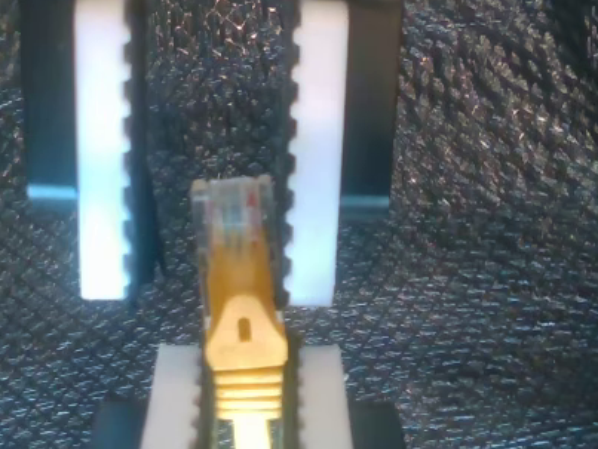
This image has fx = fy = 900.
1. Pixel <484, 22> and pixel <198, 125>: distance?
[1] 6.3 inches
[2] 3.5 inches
1
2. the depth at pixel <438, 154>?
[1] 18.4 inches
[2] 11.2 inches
1
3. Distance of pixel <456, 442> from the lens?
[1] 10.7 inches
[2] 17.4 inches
2
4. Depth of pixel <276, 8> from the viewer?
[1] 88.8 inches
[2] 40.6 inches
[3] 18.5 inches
3
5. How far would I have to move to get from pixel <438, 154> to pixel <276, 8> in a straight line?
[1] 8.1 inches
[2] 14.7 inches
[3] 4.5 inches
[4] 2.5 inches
3
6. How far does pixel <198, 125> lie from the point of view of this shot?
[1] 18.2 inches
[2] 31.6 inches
1
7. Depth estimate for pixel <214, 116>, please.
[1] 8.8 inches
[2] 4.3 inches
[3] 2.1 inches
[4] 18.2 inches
4
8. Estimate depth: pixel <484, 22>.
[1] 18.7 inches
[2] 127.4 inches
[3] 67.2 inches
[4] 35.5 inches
1
